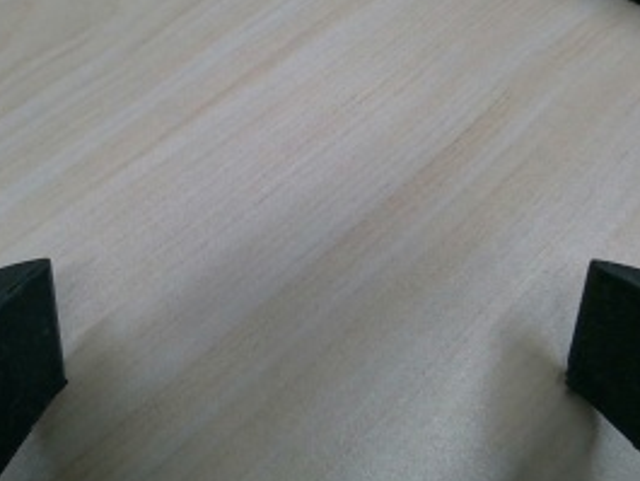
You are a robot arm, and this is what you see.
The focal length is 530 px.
**Question:** Depth of the point at (421, 59) from the viewer? (Unit: cm)
**Answer:** 13.5 centimeters

**Question:** Please verify whether the lens is less than 7.4 centimeters from the point at (49, 37). (Y/N)
**Answer:** N

**Question:** Could you estimate how far the point at (513, 269) is from the camera? (Unit: cm)
**Answer:** 11.1 centimeters

**Question:** is the point at (240, 8) further away than 30 centimeters from cam
(Y/N)
**Answer:** N

**Question:** Would you say the point at (544, 102) is behind the point at (249, 213), depth-wise, from the camera's view? (Y/N)
**Answer:** Y

**Question:** Between the point at (544, 102) and the point at (240, 8), what's the distance? (Unit: cm)
**Answer:** 8.1 centimeters

**Question:** Is the point at (515, 235) in excess of 5 centimeters from the lens? (Y/N)
**Answer:** Y

**Question:** Please estimate how far the point at (421, 59) lies from the point at (49, 37). (Unit: cm)
**Answer:** 9.6 centimeters

